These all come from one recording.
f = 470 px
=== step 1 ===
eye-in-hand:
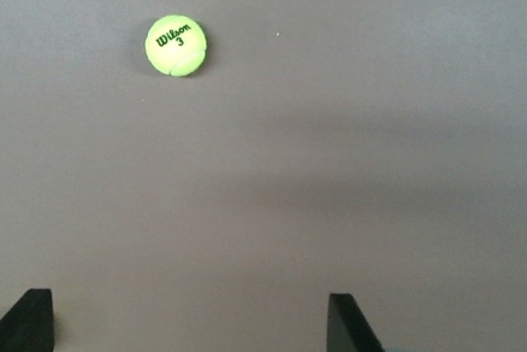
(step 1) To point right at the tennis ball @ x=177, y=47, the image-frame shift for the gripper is up.
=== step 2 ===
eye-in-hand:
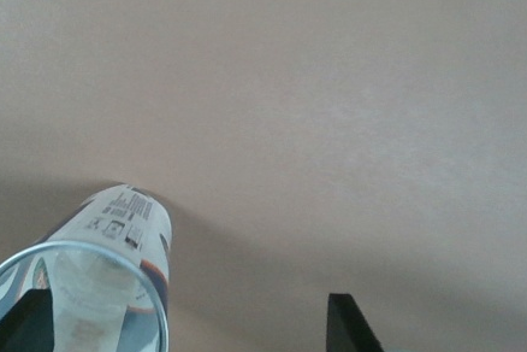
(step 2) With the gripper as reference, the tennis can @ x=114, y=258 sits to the left.
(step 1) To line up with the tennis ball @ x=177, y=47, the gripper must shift left.
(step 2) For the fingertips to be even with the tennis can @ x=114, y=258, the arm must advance 0.041 metres.
